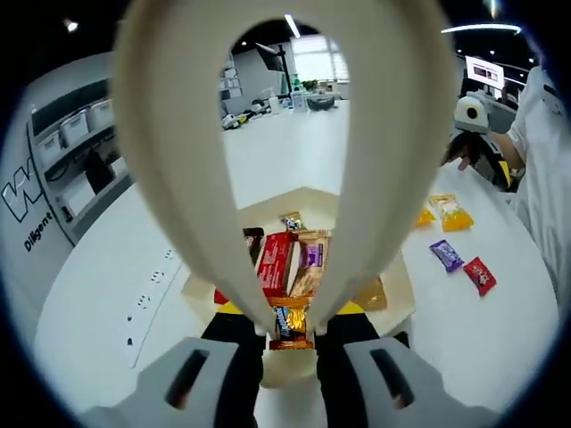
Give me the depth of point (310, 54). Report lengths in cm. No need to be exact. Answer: 327 cm.
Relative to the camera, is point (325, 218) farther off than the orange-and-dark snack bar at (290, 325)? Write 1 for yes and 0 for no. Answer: 1
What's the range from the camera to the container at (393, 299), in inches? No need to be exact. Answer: 5 in.
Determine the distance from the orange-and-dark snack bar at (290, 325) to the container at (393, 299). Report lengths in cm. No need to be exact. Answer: 9 cm.
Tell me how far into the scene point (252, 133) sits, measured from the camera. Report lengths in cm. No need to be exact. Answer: 73 cm.
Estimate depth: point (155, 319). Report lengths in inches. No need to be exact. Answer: 6 in.
